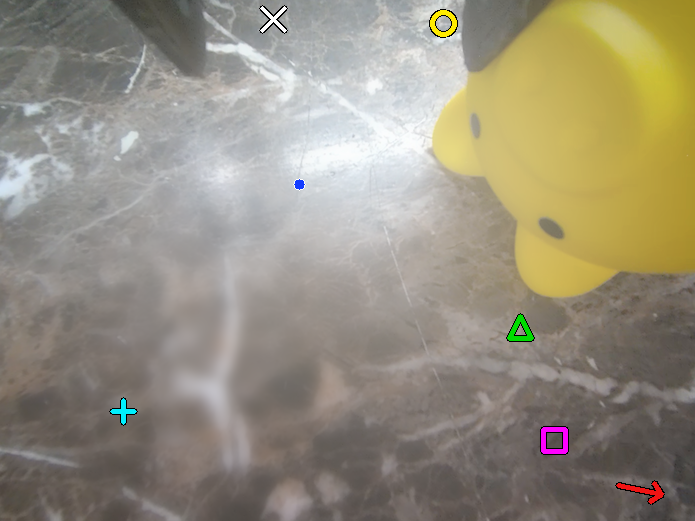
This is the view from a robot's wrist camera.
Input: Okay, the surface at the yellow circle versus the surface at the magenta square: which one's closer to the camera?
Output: the surface at the magenta square
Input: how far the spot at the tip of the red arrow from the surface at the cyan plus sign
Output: 183 mm
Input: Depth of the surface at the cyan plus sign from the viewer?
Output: 115 mm
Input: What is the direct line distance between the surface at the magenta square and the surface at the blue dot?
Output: 129 mm
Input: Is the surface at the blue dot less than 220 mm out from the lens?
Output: yes
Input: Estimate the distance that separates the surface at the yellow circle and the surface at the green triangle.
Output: 144 mm
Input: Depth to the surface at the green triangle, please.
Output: 131 mm
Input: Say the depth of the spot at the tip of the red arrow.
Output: 118 mm
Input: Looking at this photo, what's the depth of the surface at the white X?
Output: 166 mm
